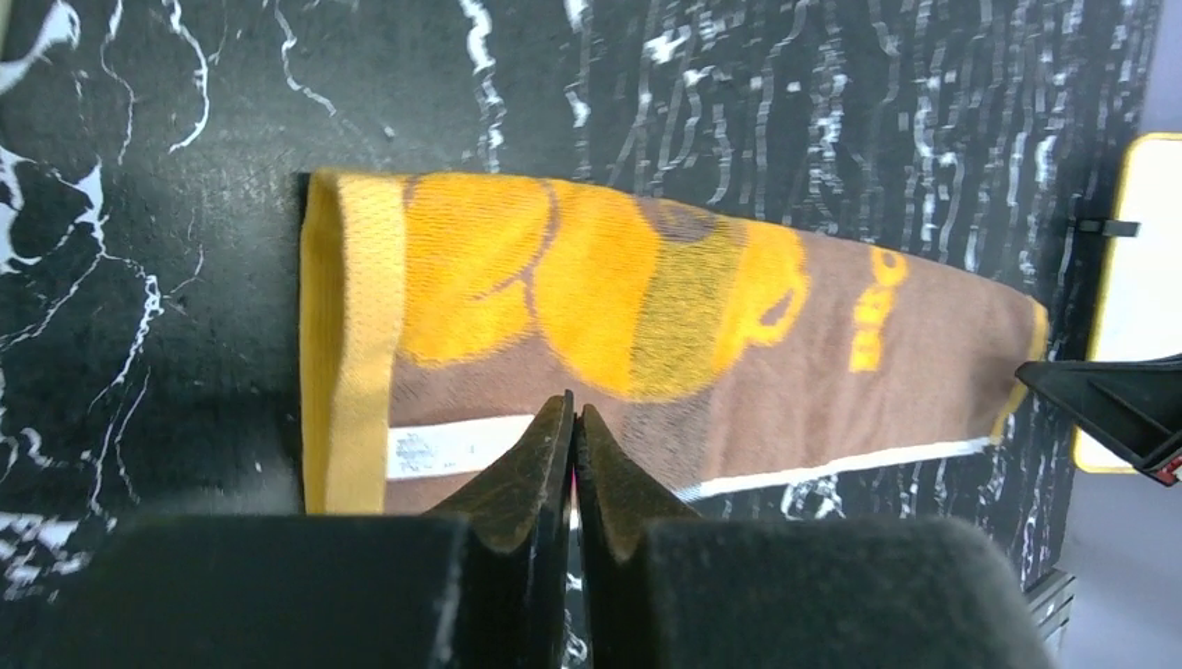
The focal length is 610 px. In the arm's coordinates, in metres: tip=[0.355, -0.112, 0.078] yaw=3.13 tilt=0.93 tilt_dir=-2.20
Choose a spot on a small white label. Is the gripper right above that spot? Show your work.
Small white label: pixel (445, 449)
Where the gripper would land: (473, 378)
Gap right in the picture ~ -0.011 m
Gap up in the picture ~ -0.021 m
Picture right, in the arm's axes = (cos(yaw), sin(yaw)) = (cos(3.13), sin(3.13)) = (-1.000, 0.012)
Picture up, in the arm's axes = (-sin(yaw), cos(yaw)) = (-0.012, -1.000)
Move = gap right * picture right + gap up * picture up = -0.011 * (-1.000, 0.012) + (-0.021) * (-0.012, -1.000) = (0.011, 0.021) m
New position = tip + move = (0.355, -0.112) + (0.011, 0.021) = (0.366, -0.091) m
Distance to move = sqrt(0.011**2 + 0.021**2) = 0.024 m
Lined up (within 0.02 m)? 0.024 >= 0.02, so no
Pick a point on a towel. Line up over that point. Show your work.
Towel: pixel (781, 354)
Where the gripper would land: (473, 378)
Gap right in the picture ~ 0.161 m
Gap up in the picture ~ -0.011 m, ignoring height (the point only appears above the landing spot because of the viewpoint)
Picture right, in the arm's axes = (cos(yaw), sin(yaw)) = (cos(3.13), sin(3.13)) = (-1.000, 0.012)
Picture up, in the arm's axes = (-sin(yaw), cos(yaw)) = (-0.012, -1.000)
Move = gap right * picture right + gap up * picture up = 0.161 * (-1.000, 0.012) + (-0.011) * (-0.012, -1.000) = (-0.161, 0.013) m
New position = tip + move = (0.355, -0.112) + (-0.161, 0.013) = (0.194, -0.099) m
Distance to move = sqrt((-0.161)**2 + 0.013**2) = 0.162 m
Lined up before moving (within 0.02 m)? 0.162 >= 0.02, so no
